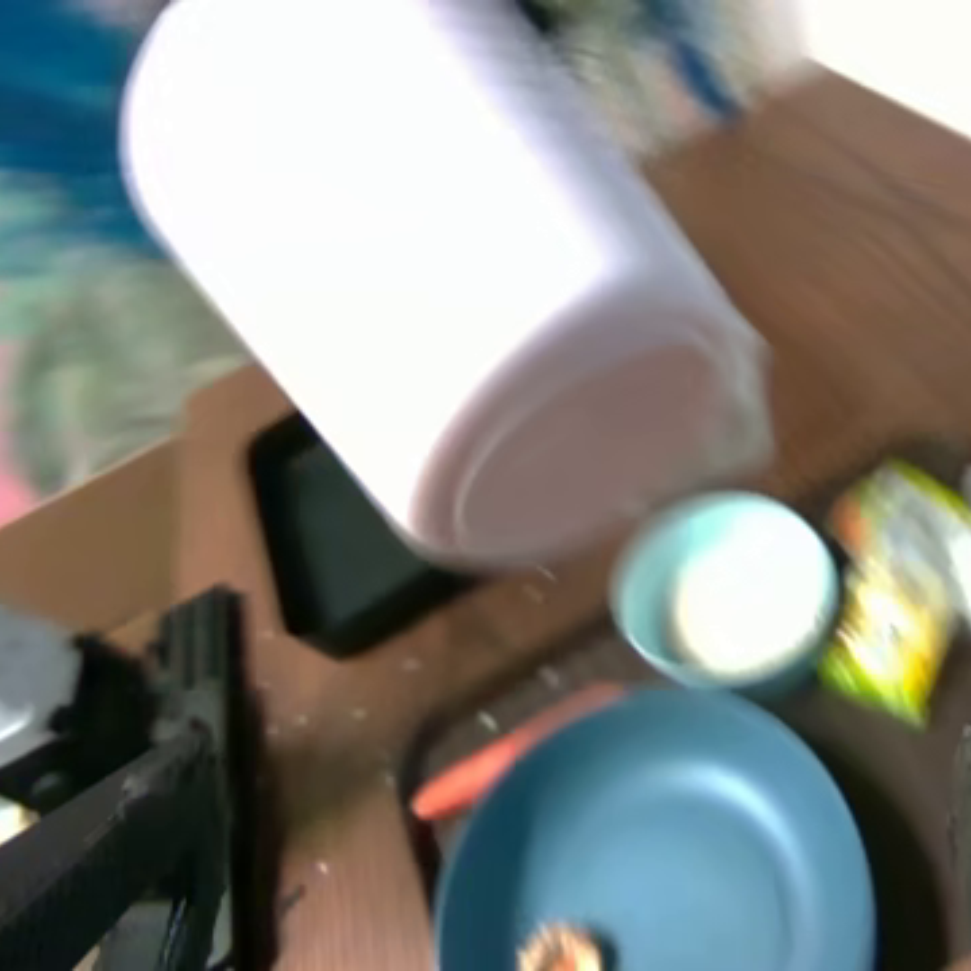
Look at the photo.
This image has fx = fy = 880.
**Question:** How much more must the gripper move forward for its fingers to be level with the bowl at column 724, row 594? Report lengths in centimetres. Leave out the unit.
**Answer:** 38.1

**Question:** Tell me the gap between the fingertips and the large blue plate at column 664, row 834. Report lengths in centimetres. Leave out the unit.
**Answer:** 38.7

**Question:** From the wrist camera view, is the light blue cup at column 694, row 530 on the gripper's left side? (yes/no)
**Answer:** no

**Question:** Whether the bowl at column 724, row 594 is to the gripper's right. (yes/no)
**Answer:** yes

**Question:** how far ahead of the gripper tips is the light blue cup at column 694, row 530 along its axis
Report lengths in centimetres. Leave out the unit.
**Answer:** 40.0

